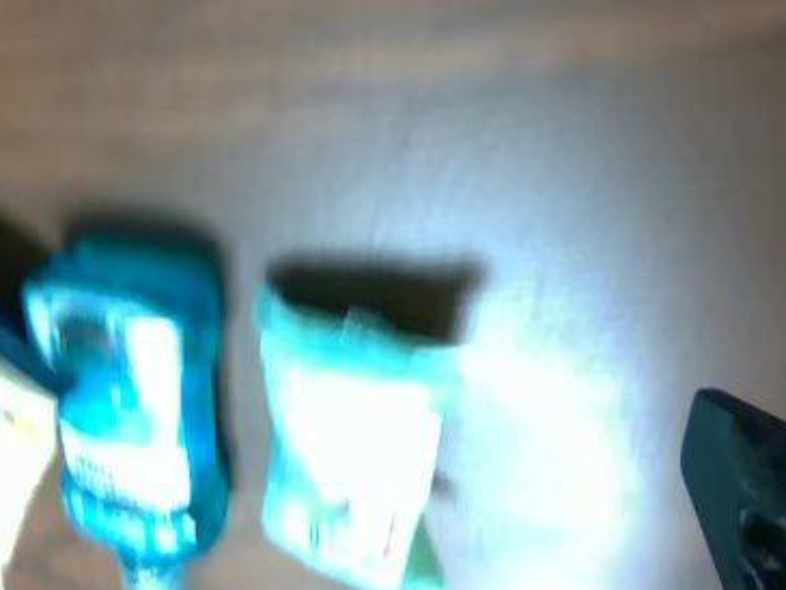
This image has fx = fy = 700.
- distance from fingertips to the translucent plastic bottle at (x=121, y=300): 171 mm
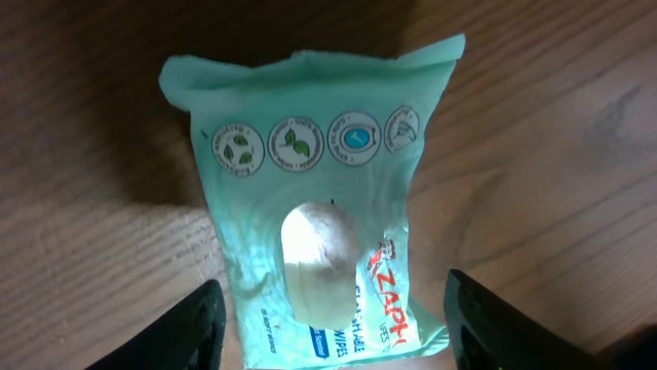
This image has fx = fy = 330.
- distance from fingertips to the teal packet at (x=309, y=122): 51 mm
